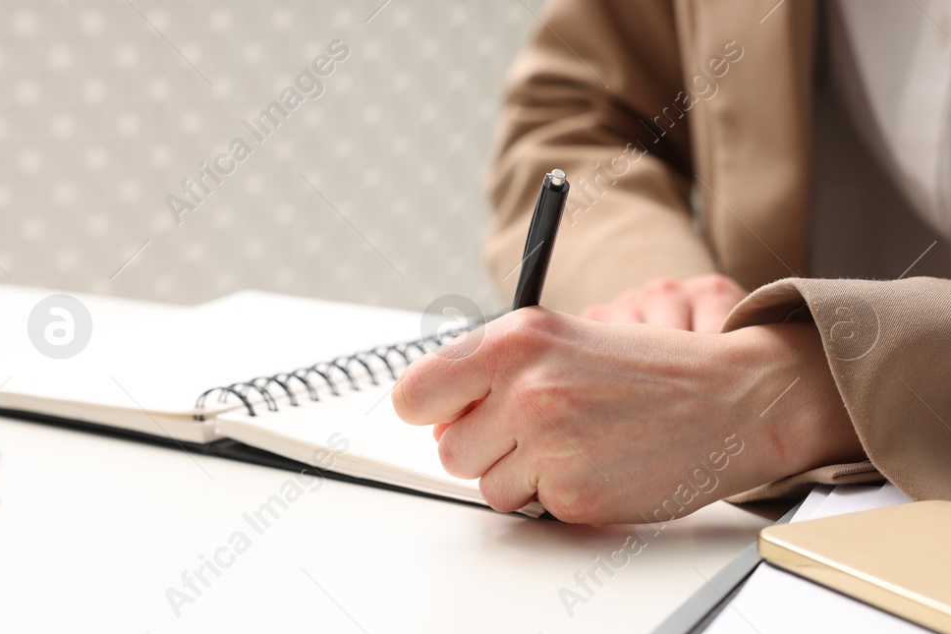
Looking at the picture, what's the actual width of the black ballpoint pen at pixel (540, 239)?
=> 1.0 cm.
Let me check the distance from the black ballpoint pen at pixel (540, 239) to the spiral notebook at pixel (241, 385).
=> 18.5 cm.
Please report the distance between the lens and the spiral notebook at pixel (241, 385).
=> 68.1 cm.
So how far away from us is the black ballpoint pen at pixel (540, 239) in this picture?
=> 55.5 cm.
